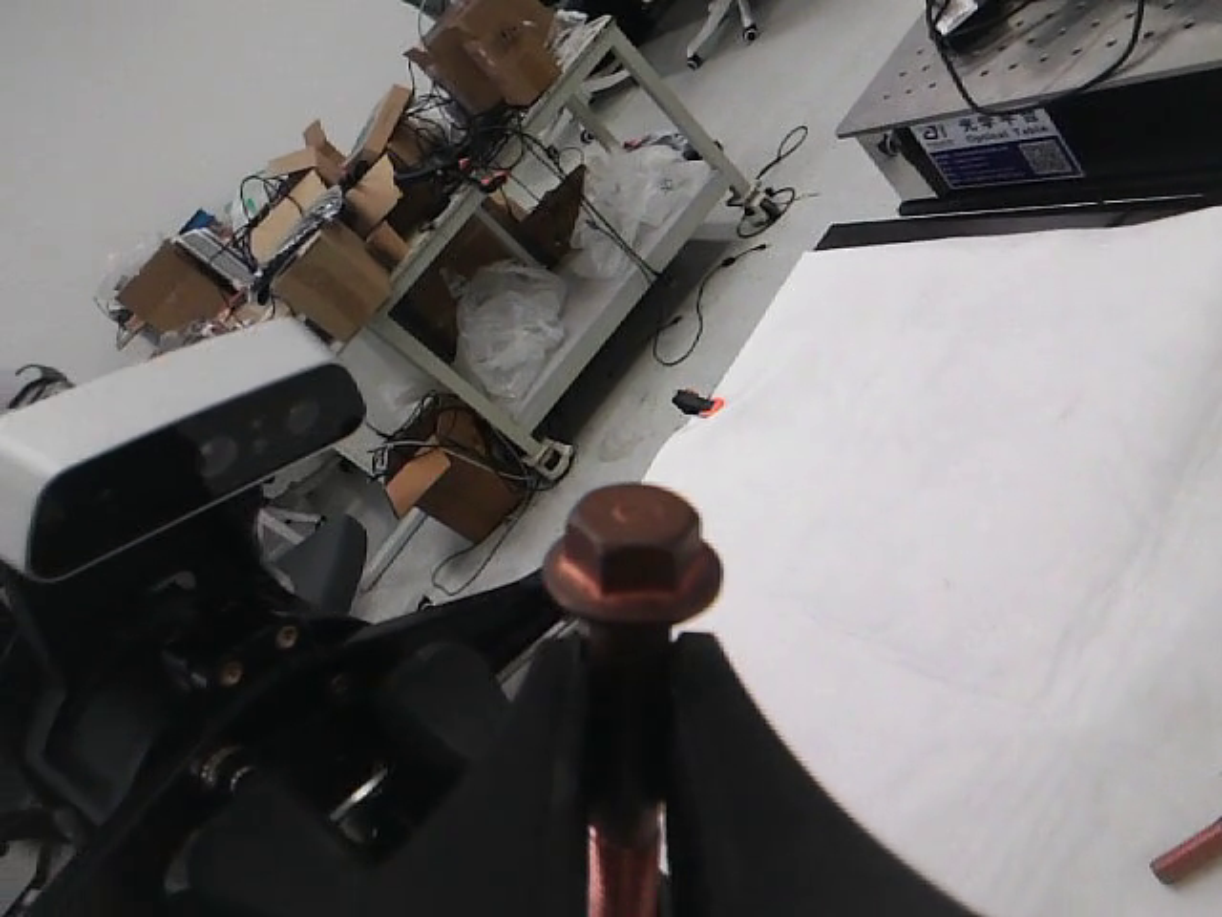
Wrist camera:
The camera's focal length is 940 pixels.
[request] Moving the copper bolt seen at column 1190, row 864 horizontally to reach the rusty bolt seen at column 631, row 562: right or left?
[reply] Left
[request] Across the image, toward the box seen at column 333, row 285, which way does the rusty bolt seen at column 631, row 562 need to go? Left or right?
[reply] Left
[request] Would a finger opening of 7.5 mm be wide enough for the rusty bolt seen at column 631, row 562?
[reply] No
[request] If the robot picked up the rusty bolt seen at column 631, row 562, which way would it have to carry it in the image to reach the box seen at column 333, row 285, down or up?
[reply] Up
